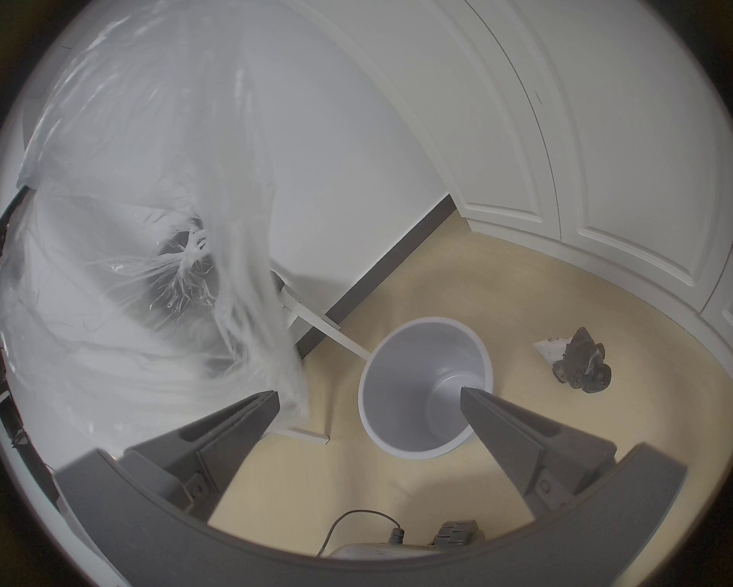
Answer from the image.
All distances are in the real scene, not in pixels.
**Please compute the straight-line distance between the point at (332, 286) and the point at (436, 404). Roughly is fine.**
64 centimetres

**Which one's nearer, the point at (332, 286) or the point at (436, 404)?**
The point at (436, 404)

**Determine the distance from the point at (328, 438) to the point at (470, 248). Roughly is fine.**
87 centimetres

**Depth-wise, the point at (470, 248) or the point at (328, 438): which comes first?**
The point at (328, 438)

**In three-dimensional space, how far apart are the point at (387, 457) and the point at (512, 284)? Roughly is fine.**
60 centimetres

